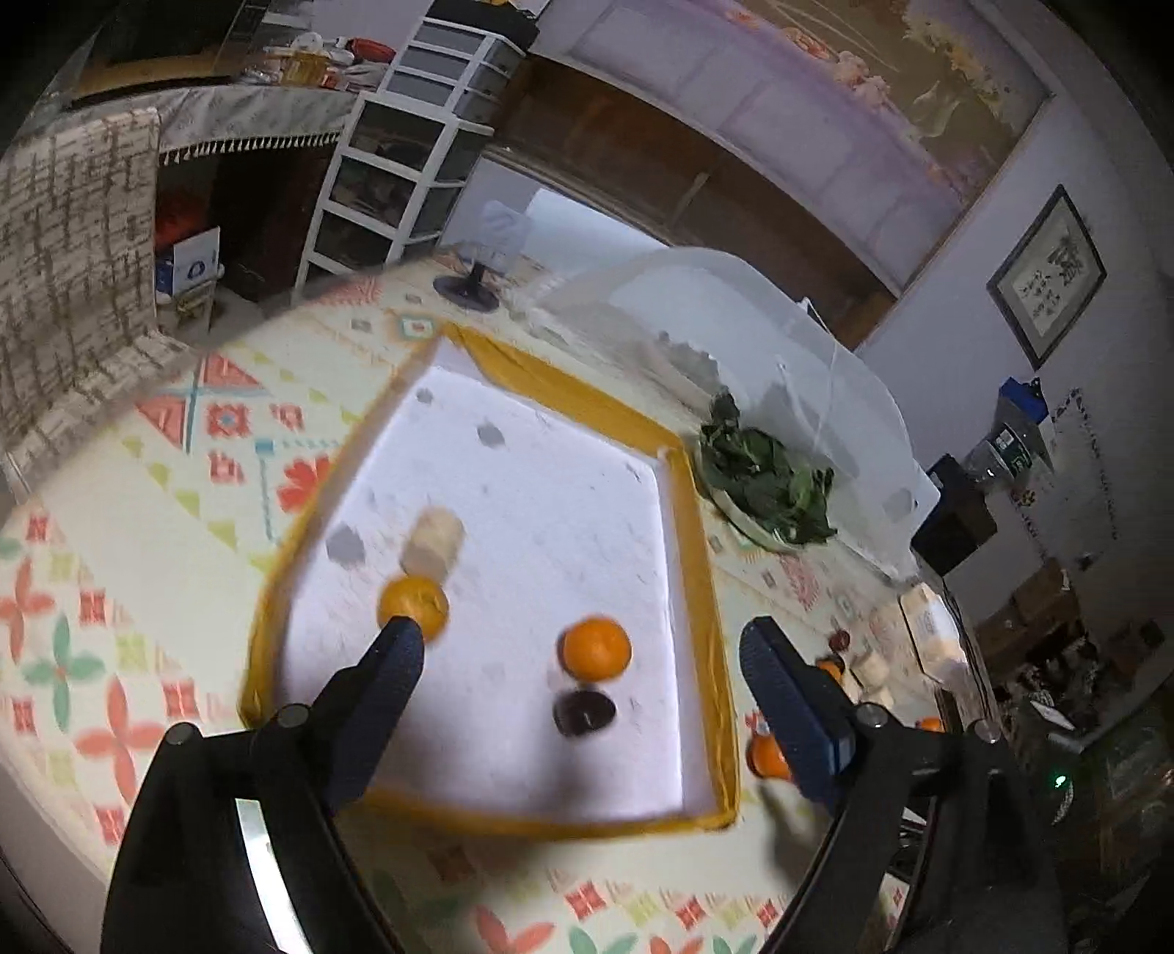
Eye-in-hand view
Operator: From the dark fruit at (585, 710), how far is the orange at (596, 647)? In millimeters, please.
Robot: 33
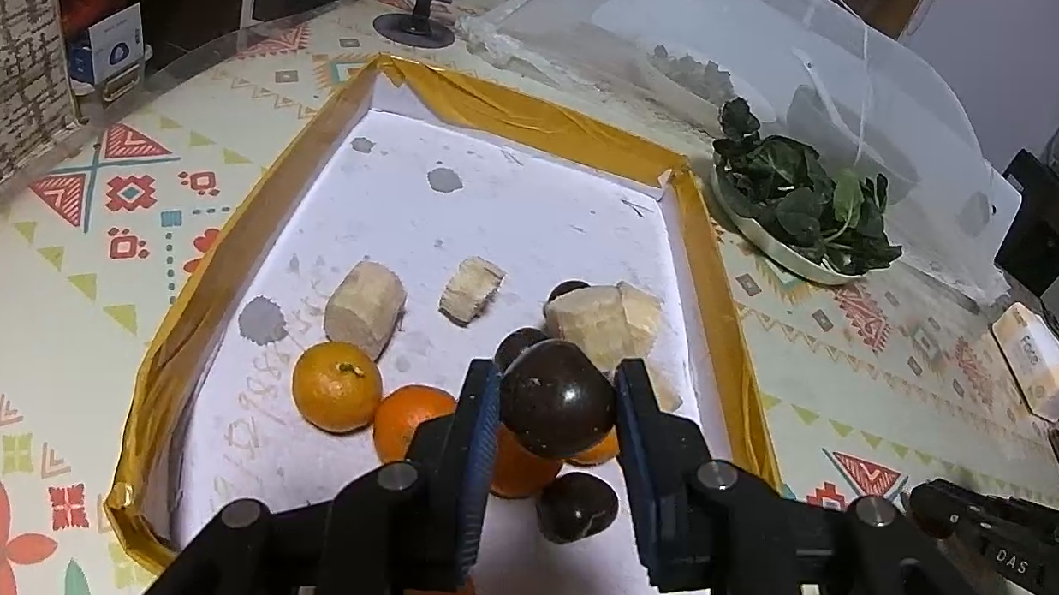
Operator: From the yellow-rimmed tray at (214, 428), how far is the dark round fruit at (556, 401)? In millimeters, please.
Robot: 137
